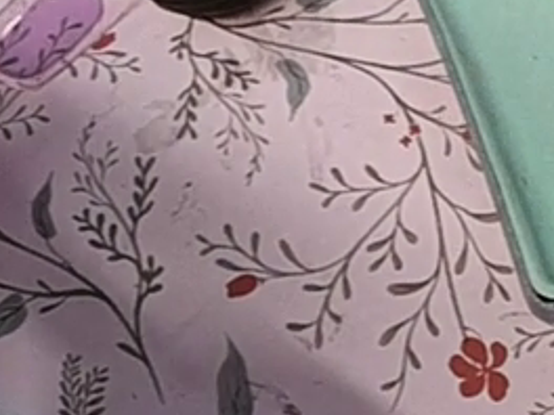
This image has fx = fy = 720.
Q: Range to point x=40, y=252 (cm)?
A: Approximately 25.4 centimeters.
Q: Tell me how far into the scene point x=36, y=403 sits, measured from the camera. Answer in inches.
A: That's 9.0 inches.
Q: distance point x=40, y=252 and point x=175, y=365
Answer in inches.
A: It comes to 2.9 inches.
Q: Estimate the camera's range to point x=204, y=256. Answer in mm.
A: 232 millimeters from the camera.
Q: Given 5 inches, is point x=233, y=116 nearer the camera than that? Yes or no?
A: no
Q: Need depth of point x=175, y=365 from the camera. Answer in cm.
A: Roughly 21.8 centimeters from the viewpoint.
